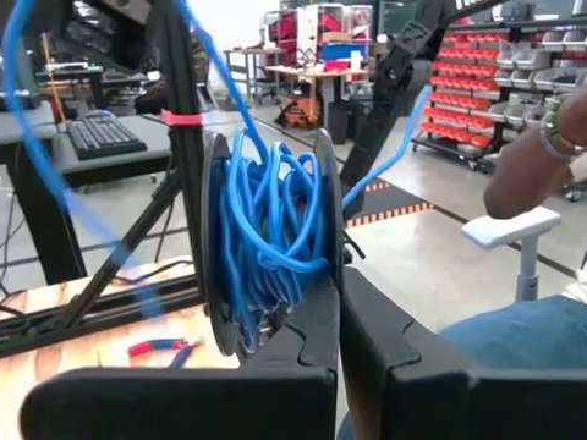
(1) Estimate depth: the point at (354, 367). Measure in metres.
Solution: 0.08
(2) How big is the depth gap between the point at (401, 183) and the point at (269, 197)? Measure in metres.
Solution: 3.27
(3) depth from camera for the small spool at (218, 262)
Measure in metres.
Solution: 0.12
